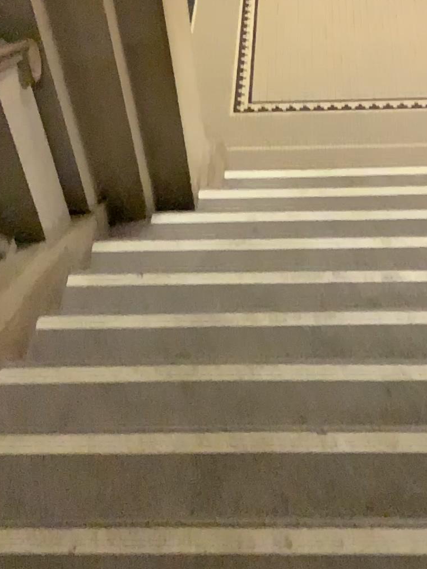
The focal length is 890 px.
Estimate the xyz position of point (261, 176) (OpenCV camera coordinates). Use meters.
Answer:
(0.24, -0.54, 4.37)

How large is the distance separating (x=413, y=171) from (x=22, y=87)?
2.16m

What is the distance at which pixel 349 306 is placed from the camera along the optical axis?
2.89m

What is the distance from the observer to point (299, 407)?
2.30 meters

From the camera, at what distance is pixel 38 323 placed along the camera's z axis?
2851 mm

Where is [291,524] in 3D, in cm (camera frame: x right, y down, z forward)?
(16, 51, 190)

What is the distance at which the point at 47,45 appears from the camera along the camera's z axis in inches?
119

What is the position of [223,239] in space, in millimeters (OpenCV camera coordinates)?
(42, -181, 3530)

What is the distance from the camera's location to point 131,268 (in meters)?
3.27

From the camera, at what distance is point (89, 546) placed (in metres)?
1.84

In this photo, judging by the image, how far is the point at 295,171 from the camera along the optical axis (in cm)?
440

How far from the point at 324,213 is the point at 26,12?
5.02 feet

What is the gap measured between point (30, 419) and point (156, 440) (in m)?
0.34

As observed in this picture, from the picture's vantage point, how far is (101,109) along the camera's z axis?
11.1ft

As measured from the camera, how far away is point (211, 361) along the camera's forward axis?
8.44ft
